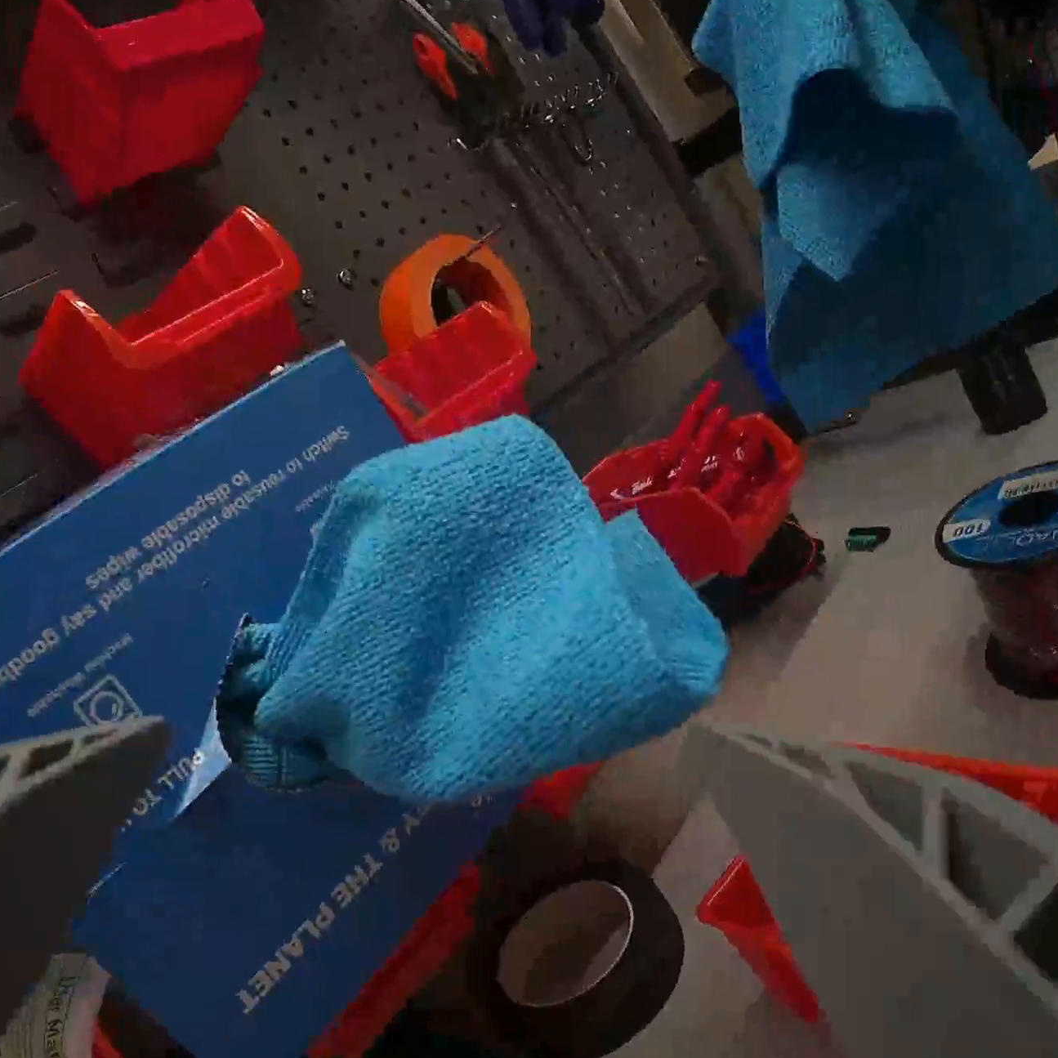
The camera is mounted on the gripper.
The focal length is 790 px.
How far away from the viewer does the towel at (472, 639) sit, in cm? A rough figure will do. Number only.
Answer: 21
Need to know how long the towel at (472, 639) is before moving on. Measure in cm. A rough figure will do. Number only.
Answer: 14
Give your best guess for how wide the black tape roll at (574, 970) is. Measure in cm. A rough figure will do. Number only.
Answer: 10
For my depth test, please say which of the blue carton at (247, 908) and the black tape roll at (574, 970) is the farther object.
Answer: black tape roll
